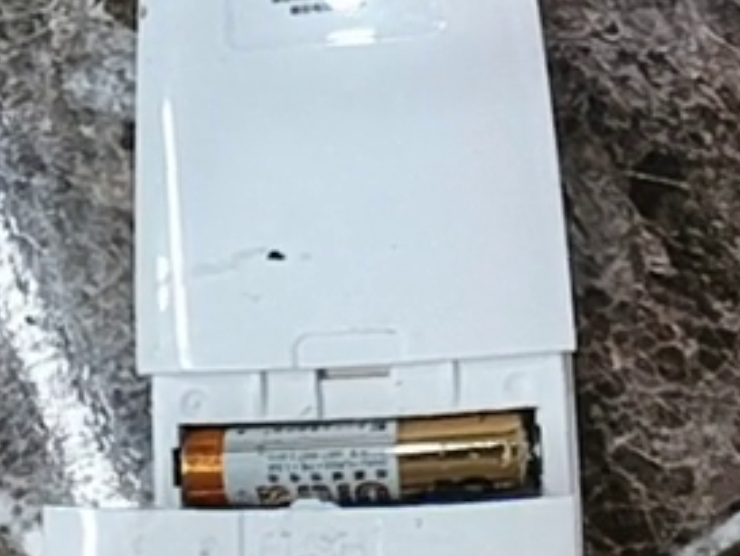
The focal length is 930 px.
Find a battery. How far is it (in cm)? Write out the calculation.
Position in the image: (437, 457)
Edges: (179, 471), (537, 453)
Size in pixels = sqrt((537 - 179)^2 + (471 - 453)^2) = 358 px
Real size ≈ 4.3 cm
Distance from the camera = focal length * real size / size in pixels = 930 * 4.3 / 358 = 11.2 cm
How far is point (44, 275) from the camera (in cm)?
13.5
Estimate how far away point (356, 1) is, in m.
0.121
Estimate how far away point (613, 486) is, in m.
0.116
